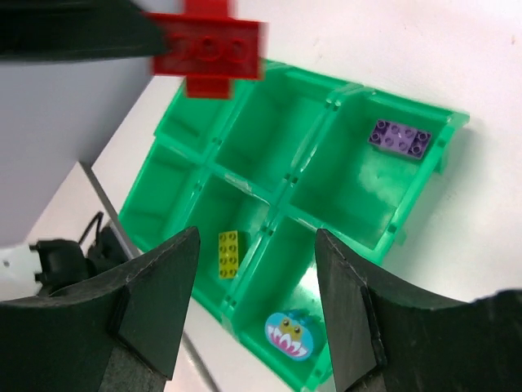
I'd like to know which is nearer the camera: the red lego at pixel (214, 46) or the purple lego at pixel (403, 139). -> the red lego
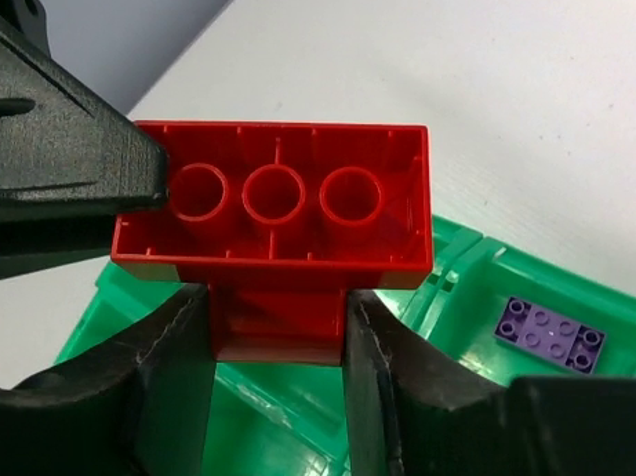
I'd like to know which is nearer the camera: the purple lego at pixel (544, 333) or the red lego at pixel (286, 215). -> the red lego
